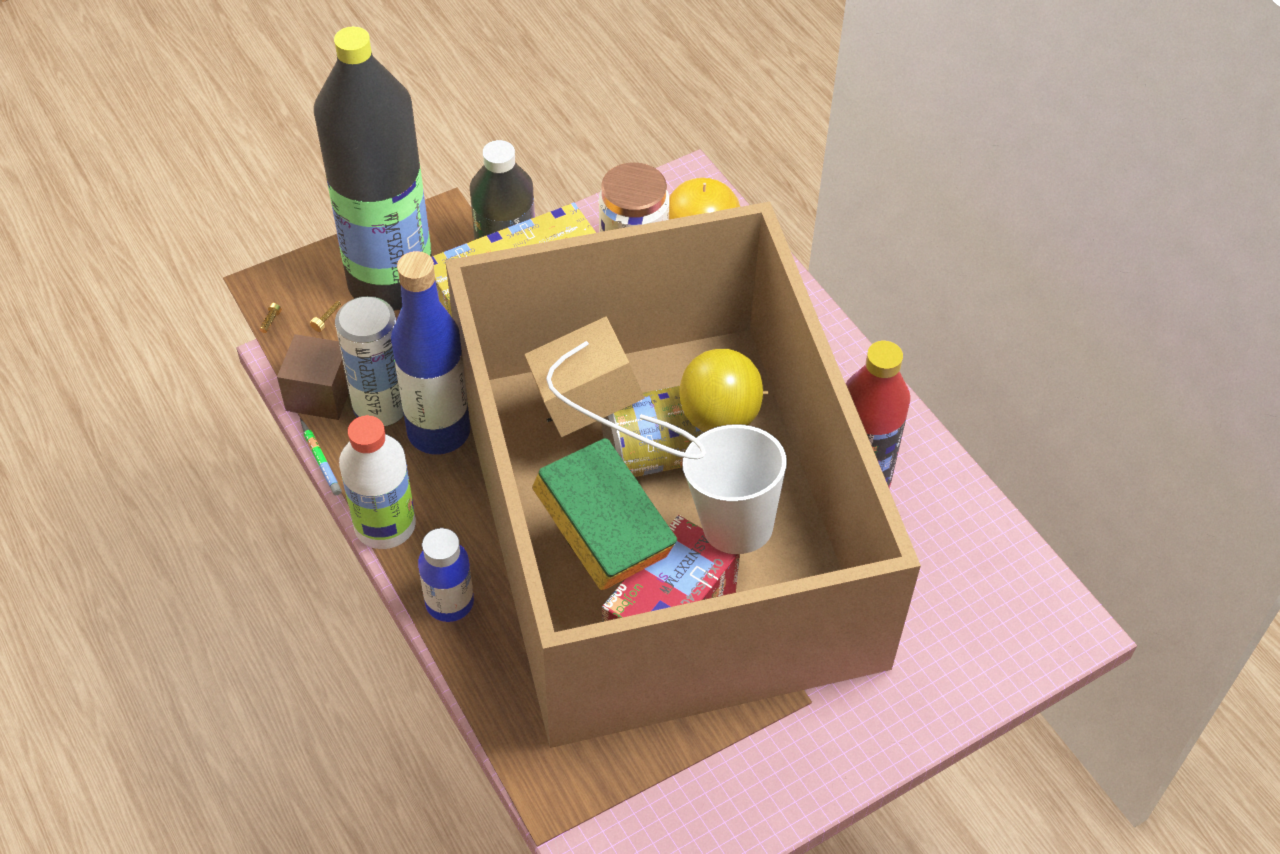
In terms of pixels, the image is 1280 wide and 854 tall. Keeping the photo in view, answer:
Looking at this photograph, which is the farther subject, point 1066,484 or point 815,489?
point 1066,484

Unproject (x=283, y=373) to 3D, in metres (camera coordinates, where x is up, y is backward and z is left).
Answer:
(0.050, -1.561, 0.330)

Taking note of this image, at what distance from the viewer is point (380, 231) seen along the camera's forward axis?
5.193 ft

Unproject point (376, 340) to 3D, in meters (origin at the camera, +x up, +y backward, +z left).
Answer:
(0.076, -1.487, 0.232)

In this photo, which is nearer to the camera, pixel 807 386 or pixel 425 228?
pixel 807 386

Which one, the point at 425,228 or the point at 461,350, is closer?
the point at 461,350

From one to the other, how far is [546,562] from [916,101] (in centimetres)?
64.2

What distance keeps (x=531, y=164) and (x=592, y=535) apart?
1368 millimetres

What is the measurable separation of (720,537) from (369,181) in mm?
461

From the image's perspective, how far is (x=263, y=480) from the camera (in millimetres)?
2285

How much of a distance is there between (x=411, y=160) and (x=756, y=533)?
47.5cm

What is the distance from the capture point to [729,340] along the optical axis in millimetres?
1655

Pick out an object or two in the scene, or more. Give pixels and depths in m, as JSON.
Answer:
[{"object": "sponge", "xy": [604, 513], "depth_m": 1.392}, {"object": "bottle", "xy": [377, 485], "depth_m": 1.432}]

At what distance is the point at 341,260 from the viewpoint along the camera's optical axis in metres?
1.72

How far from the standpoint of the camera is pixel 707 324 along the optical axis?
5.378 feet

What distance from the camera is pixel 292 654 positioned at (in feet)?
6.98

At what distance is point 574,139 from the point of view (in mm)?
2679

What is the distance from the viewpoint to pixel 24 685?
209.8 centimetres
